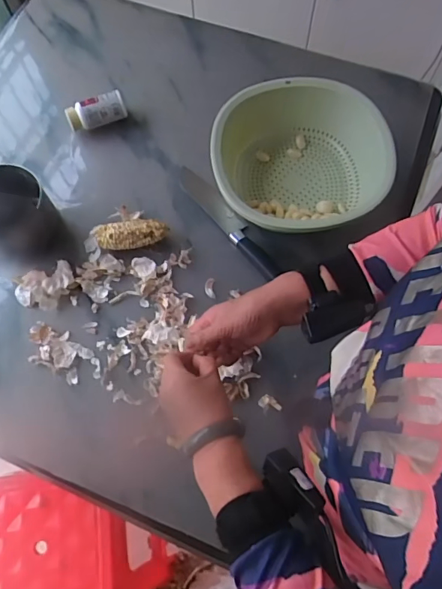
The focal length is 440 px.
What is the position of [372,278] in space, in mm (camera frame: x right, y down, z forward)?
(171, -19, 498)

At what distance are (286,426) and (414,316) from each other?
1.250 feet

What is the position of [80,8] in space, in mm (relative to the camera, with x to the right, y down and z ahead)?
(-314, -636, 973)

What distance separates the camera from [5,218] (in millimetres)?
733

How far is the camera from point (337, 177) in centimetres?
79.5

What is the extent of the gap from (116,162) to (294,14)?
910mm

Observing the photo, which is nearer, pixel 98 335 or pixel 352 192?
pixel 98 335

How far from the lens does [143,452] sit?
2.164 ft

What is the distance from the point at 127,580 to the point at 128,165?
0.828 metres

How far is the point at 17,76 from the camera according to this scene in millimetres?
1684

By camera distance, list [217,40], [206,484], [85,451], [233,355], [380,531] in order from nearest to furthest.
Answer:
[380,531] → [206,484] → [233,355] → [85,451] → [217,40]

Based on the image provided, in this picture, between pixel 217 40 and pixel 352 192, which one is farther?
pixel 217 40

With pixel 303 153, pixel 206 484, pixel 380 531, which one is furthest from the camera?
pixel 303 153

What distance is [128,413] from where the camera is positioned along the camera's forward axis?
0.656 metres

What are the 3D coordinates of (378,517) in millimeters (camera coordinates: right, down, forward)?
(90, 128, 252)

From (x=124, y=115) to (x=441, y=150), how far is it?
3.520 feet

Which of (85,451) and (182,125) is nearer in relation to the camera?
(85,451)

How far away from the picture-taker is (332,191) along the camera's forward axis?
784mm

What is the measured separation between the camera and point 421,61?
4.164 ft

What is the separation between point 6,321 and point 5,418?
0.158 metres

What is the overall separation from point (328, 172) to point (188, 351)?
1.521 ft

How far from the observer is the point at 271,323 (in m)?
0.533

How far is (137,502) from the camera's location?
624 mm
